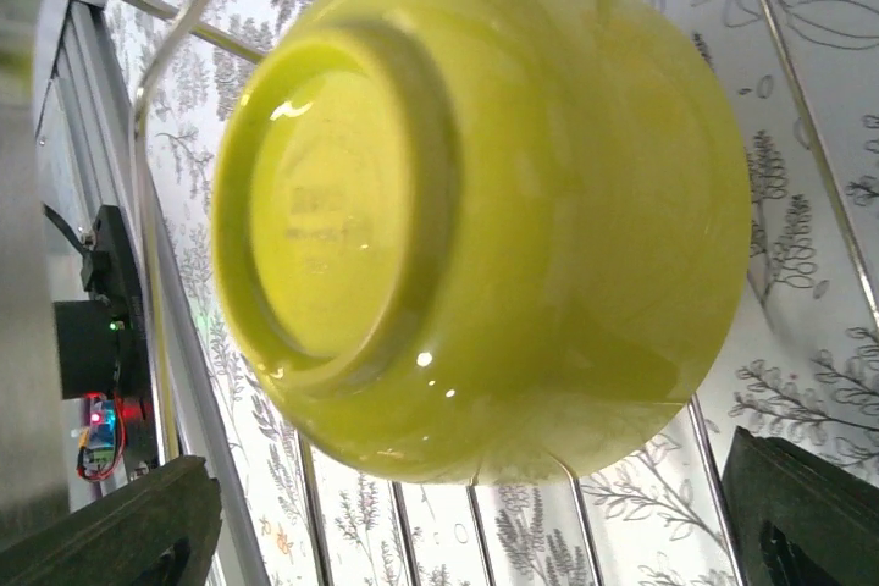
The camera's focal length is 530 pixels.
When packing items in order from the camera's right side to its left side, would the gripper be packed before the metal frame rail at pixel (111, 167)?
yes
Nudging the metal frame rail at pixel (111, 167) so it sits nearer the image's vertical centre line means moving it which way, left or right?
right
